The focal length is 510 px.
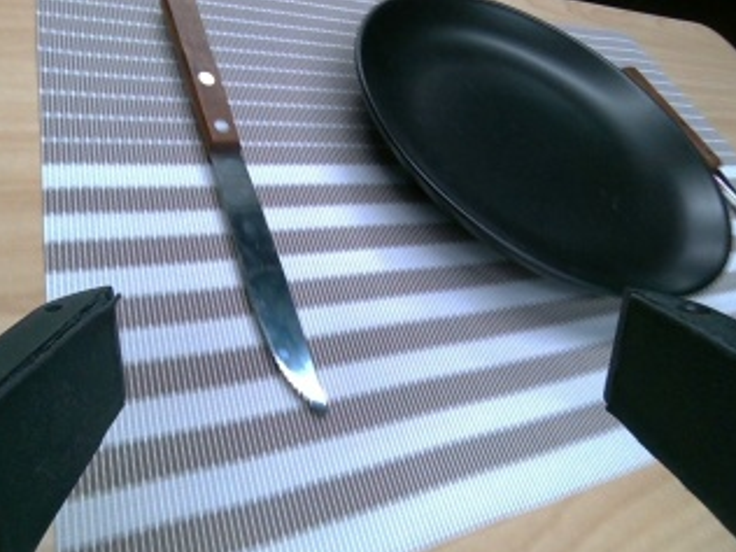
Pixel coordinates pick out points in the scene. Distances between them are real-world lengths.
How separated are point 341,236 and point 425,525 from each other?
0.353 feet

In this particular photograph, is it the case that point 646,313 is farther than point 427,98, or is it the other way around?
point 427,98

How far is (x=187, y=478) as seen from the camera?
13.4 centimetres

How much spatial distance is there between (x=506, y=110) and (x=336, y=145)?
0.11 m

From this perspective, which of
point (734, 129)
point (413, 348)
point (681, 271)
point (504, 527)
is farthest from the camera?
point (734, 129)

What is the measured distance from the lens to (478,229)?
20.3 centimetres

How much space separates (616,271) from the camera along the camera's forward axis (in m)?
0.24

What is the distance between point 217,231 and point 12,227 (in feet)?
0.22

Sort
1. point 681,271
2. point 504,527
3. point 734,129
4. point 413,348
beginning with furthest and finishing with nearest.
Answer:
point 734,129 → point 681,271 → point 413,348 → point 504,527

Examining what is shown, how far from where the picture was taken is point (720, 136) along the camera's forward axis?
1.330 ft

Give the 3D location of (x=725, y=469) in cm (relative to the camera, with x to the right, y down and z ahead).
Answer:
(5.0, 2.8, 7.7)

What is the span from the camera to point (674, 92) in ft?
1.38

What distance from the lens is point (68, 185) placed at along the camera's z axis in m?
0.17

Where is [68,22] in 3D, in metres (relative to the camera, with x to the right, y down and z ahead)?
(-0.133, -0.113, 0.212)

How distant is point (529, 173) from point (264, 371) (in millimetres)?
179

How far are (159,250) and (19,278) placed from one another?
0.04 metres

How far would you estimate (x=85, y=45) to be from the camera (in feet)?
0.68

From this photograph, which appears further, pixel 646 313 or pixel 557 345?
pixel 557 345

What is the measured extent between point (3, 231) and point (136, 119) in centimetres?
7.1

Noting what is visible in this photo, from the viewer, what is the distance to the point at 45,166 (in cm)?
16.9

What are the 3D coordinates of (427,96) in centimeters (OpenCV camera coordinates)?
(3.0, -9.4, 26.9)

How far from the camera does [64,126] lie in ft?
0.59

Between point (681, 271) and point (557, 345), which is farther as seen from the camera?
point (681, 271)
